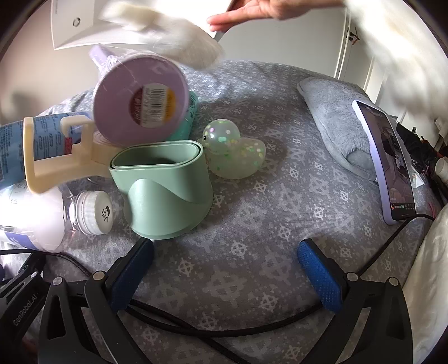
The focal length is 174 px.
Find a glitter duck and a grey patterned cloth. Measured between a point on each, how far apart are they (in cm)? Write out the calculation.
Glitter duck: at (232, 152), depth ≈ 13.0 cm
Grey patterned cloth: at (280, 223), depth ≈ 12.2 cm
Offset in the image plane ≈ 6.4 cm
Depth offset = 13.0 - 12.2 = 0.8 cm
Total distance = √(offset in the image plane² + depth offset²) = √(6.4² + 0.8²) = 6.4 cm
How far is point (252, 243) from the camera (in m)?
0.11
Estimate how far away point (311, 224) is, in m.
0.12
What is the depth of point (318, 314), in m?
0.08
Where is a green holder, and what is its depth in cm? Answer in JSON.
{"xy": [167, 193], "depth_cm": 10.4}
